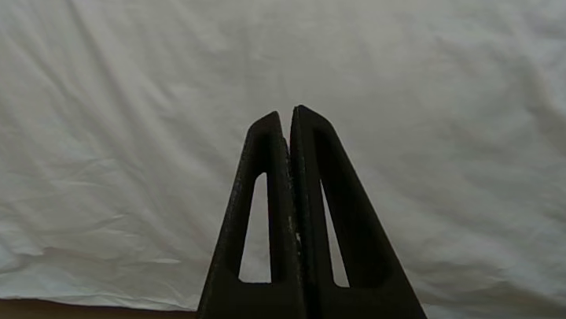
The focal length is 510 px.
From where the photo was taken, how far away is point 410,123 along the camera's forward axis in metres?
0.468

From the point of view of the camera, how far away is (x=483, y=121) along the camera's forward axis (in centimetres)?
47.1

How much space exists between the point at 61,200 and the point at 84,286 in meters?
0.128

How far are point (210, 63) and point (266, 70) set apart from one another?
0.053 meters

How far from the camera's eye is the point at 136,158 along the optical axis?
48.6cm

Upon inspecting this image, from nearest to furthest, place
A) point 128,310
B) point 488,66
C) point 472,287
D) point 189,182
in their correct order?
point 488,66
point 189,182
point 472,287
point 128,310

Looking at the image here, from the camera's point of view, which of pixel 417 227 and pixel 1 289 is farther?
pixel 1 289

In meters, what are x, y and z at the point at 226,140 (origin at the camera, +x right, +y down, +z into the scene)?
(-0.055, -0.018, 0.491)

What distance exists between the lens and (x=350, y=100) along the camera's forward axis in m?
0.465

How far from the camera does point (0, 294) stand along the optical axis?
57.4 centimetres

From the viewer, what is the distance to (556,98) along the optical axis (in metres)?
0.461

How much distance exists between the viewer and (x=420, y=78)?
45.3cm

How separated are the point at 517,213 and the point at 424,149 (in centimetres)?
11.4

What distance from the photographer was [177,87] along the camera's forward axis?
18.58 inches

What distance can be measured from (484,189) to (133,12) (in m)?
0.369

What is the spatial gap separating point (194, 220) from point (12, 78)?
225 mm

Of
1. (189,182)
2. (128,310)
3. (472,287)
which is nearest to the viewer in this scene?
(189,182)

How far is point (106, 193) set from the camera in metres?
0.499

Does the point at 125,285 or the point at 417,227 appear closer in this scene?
the point at 417,227

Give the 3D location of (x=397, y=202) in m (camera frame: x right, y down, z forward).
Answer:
(0.109, 0.042, 0.503)

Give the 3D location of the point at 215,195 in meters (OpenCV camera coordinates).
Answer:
(-0.068, 0.036, 0.504)

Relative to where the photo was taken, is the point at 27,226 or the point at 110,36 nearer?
the point at 110,36

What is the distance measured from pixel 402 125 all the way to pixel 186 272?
273mm
